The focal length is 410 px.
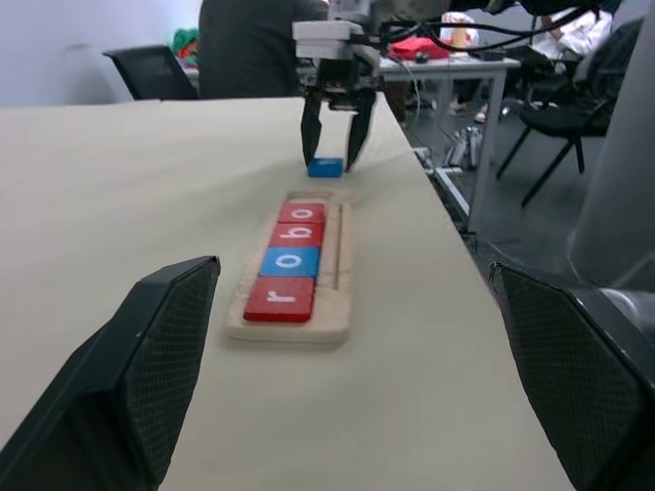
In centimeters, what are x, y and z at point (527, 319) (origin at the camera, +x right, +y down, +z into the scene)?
(4.3, 1.5, 8.6)

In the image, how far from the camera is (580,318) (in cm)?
6.8

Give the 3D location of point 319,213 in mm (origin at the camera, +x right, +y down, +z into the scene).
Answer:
(-6, -24, 280)

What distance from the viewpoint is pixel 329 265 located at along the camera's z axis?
0.755 feet

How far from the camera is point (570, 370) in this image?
70 millimetres

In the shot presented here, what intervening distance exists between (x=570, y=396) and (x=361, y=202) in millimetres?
257

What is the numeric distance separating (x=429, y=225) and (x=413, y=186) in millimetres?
72

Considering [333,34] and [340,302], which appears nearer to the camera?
[340,302]

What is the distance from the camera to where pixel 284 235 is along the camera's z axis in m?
0.253

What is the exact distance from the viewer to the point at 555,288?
0.076 metres

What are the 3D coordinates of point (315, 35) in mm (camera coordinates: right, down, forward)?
(-9, -163, 304)

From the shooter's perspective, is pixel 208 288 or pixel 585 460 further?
pixel 208 288

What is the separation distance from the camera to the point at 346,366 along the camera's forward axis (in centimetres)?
17.1

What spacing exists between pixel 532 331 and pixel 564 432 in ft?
0.064

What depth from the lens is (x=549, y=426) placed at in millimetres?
77

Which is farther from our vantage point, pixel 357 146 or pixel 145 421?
pixel 357 146

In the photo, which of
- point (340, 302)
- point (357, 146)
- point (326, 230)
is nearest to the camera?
point (340, 302)

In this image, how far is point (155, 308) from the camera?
0.068 m

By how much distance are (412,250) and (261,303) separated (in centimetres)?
10.7

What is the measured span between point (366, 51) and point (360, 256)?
0.185m

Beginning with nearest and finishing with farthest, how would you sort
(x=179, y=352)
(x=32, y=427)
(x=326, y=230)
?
(x=32, y=427)
(x=179, y=352)
(x=326, y=230)

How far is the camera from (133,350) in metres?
0.060
